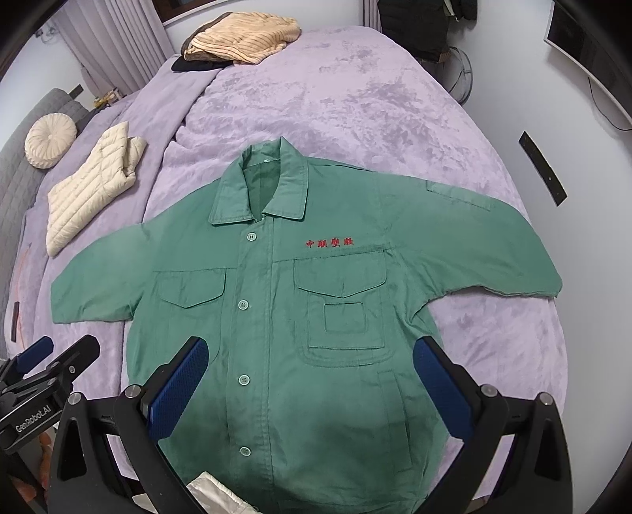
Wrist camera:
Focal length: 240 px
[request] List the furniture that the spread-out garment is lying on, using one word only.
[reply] Bed
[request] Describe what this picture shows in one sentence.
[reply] A green short-sleeved work shirt is spread out on a bed with a light purple cover, with black gripper jaws with blue pads in the foreground.
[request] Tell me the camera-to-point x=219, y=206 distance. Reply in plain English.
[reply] From the viewpoint of this photo, point x=219, y=206 is 37.2 centimeters away.
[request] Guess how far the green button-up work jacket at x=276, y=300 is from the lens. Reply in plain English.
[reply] In camera coordinates, the green button-up work jacket at x=276, y=300 has a depth of 29.2 centimeters.
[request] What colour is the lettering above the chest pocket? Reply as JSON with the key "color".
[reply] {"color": "red"}
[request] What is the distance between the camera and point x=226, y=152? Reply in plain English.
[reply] The range from the camera to point x=226, y=152 is 44.0 centimeters.
